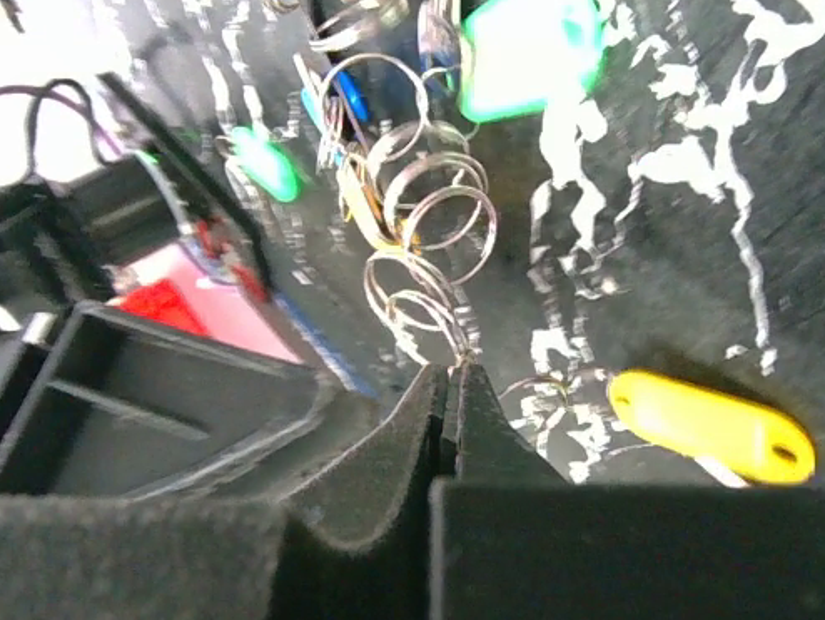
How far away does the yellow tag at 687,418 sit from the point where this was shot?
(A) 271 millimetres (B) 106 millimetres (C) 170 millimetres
C
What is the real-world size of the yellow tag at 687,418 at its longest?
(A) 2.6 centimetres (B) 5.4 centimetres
B
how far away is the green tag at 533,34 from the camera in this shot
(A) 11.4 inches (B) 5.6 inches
B
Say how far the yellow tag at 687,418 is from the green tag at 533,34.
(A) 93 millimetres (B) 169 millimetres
A
